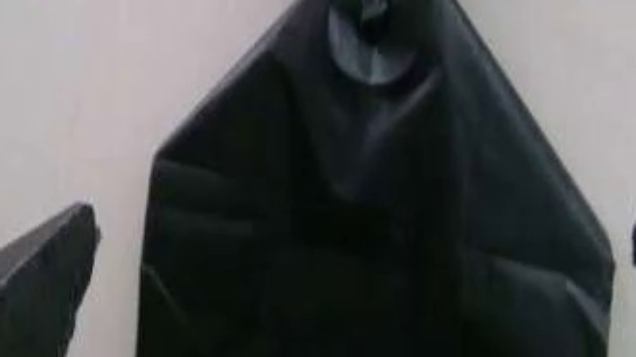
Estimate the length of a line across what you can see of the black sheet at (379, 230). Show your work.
True size ≈ 30.0 cm
Edges: (149, 206), (609, 254)
Size in pixels = √((609 - 149)² + (254 - 206)²) = 462 px
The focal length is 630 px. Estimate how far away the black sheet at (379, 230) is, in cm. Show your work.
Distance from the camera = focal length · true size / size in pixels = 630 · 30.0 / 462 = 40.9 cm
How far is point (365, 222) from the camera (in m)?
0.391
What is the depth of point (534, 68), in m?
0.359
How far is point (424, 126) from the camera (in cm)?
37.2
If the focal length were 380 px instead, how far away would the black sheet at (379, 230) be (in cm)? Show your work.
Distance from the camera = focal length · true size / size in pixels = 380 · 30.0 / 462 = 24.7 cm
